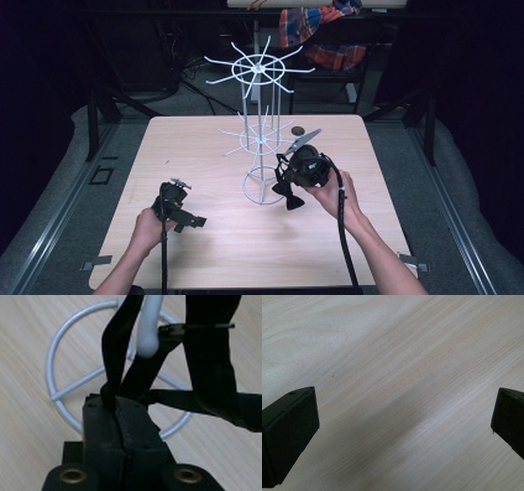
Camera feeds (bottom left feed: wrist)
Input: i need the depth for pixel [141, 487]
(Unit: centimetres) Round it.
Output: 8 cm, roughly.
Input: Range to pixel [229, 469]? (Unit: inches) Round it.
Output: Its depth is about 11 in.
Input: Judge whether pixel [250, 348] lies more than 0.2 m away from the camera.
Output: yes
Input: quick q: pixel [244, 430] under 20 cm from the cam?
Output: no
